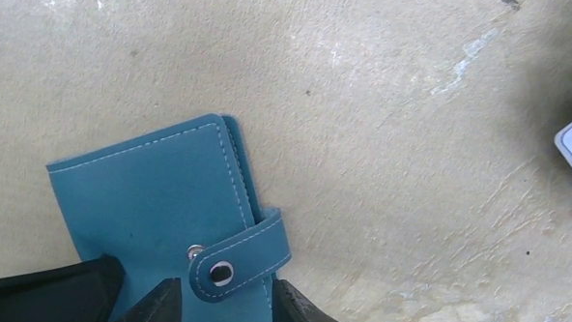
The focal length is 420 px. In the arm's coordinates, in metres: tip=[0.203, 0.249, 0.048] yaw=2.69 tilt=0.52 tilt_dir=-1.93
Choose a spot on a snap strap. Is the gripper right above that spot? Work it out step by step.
Snap strap: pixel (234, 263)
Going straight down, the gripper lands at: (229, 273)
Error right in the picture ~ 0.001 m
Error up in the picture ~ 0.004 m
Picture right, in the arm's axes = (cos(yaw), sin(yaw)) = (cos(2.69), sin(2.69)) = (-0.900, 0.436)
Picture up, in the arm's axes = (-sin(yaw), cos(yaw)) = (-0.436, -0.900)
Move = error right * picture right + error up * picture up = 0.001 * (-0.900, 0.436) + 0.004 * (-0.436, -0.900) = (-0.003, -0.003) m
New position = tip + move = (0.203, 0.249) + (-0.003, -0.003) = (0.200, 0.246) m
Length of the move = sqrt((-0.003)**2 + (-0.003)**2) = 0.004 m
Lined up (within 0.02 m)? 0.004 < 0.02, so yes
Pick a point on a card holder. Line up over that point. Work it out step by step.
Card holder: pixel (157, 197)
Going straight down, the gripper lands at: (229, 273)
Error right in the picture ~ -0.030 m
Error up in the picture ~ 0.028 m
Picture right, in the arm's axes = (cos(yaw), sin(yaw)) = (cos(2.69), sin(2.69)) = (-0.900, 0.436)
Picture up, in the arm's axes = (-sin(yaw), cos(yaw)) = (-0.436, -0.900)
Move = error right * picture right + error up * picture up = -0.030 * (-0.900, 0.436) + 0.028 * (-0.436, -0.900) = (0.015, -0.038) m
New position = tip + move = (0.203, 0.249) + (0.015, -0.038) = (0.218, 0.211) m
Length of the move = sqrt(0.015**2 + (-0.038)**2) = 0.041 m
Lined up before the move (within 0.02 m)? 0.041 >= 0.02, so no
